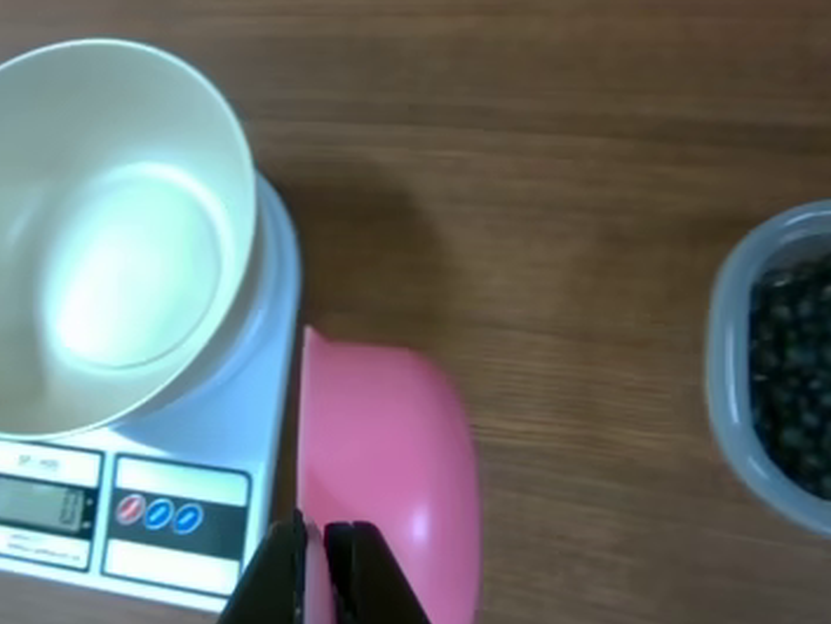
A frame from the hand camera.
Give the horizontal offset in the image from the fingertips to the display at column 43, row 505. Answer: Roughly 134 millimeters left for the display at column 43, row 505.
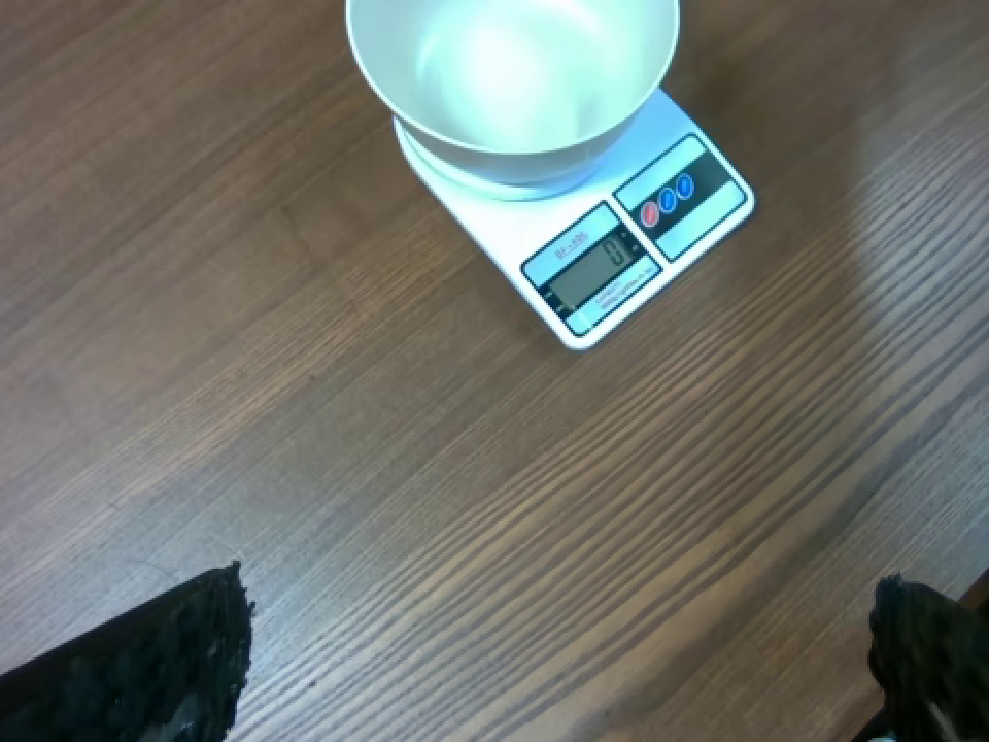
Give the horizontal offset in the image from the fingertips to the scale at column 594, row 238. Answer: Roughly 11 millimeters right for the scale at column 594, row 238.
